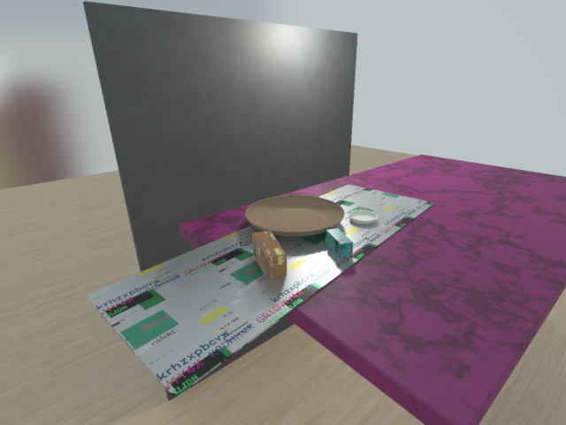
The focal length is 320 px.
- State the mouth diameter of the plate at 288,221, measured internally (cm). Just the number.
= 19.4
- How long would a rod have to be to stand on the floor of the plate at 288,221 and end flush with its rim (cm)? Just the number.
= 2.1
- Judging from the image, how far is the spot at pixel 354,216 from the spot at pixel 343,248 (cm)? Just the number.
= 17.5
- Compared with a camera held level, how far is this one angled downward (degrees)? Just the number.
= 22
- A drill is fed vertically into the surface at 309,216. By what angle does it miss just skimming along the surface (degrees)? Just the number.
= 90
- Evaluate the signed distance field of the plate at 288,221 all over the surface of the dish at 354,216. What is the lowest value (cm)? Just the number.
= 1.7
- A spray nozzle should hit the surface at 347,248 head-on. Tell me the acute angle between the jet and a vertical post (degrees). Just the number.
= 89
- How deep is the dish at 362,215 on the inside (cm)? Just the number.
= 0.8
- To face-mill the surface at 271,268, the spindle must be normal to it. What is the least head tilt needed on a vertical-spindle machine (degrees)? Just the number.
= 90
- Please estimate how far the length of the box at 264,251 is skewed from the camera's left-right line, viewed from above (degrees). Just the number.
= 72
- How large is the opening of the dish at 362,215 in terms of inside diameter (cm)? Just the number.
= 5.5
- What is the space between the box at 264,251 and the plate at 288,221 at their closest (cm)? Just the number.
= 2.3
